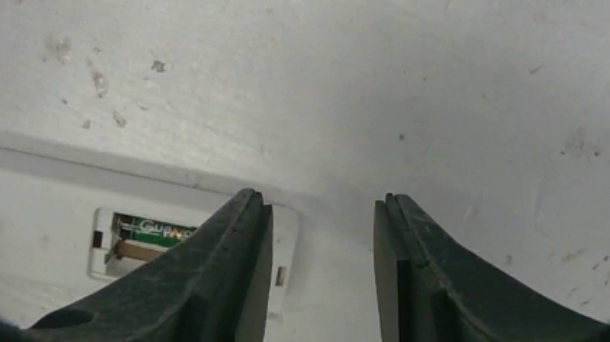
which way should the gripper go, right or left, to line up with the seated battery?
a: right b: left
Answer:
b
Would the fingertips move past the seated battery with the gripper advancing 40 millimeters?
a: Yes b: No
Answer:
a
